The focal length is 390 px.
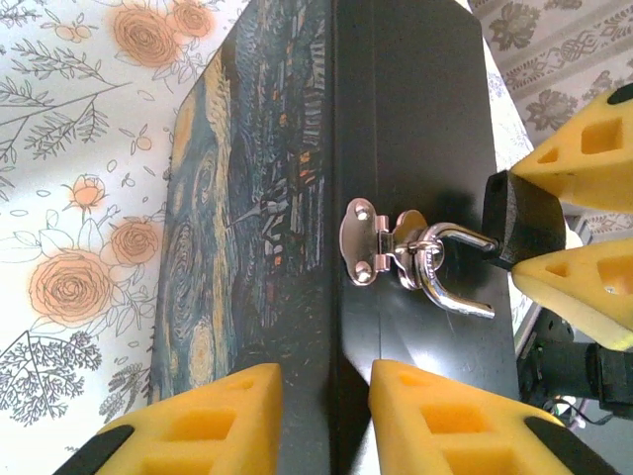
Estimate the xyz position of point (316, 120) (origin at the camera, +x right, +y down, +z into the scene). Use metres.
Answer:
(-0.001, -0.033, 0.109)

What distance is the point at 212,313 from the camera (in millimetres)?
155

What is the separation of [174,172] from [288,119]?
0.469 feet

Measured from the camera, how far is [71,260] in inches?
8.43

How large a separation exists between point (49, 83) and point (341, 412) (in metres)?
0.249

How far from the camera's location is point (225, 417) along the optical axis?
7.0 cm

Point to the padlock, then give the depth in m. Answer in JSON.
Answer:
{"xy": [516, 220], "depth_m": 0.123}

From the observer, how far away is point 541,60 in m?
0.576

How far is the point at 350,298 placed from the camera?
95mm

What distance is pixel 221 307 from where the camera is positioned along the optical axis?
0.148m

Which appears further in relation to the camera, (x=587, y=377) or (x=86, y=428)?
(x=587, y=377)

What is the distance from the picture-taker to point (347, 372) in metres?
0.091

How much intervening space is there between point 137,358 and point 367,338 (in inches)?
7.13

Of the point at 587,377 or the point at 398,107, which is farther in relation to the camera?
the point at 587,377

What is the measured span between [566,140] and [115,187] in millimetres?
233

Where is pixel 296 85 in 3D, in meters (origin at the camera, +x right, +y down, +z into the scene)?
(-0.007, -0.048, 0.121)

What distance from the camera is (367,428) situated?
0.090 m

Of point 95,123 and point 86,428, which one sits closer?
point 86,428
